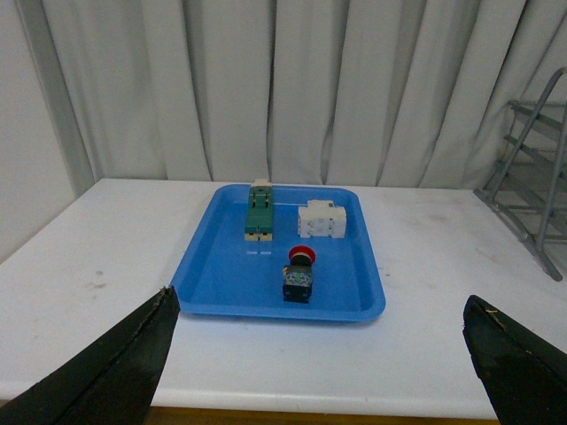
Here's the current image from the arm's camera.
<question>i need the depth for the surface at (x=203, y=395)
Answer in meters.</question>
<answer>0.347</answer>
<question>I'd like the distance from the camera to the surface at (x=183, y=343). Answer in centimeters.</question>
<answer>39.9</answer>
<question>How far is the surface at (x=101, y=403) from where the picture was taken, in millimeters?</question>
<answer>67</answer>
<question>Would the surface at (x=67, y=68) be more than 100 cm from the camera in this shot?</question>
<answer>No.</answer>
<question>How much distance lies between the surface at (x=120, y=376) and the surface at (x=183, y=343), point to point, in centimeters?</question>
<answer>35.3</answer>
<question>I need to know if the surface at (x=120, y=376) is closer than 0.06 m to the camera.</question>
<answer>No.</answer>
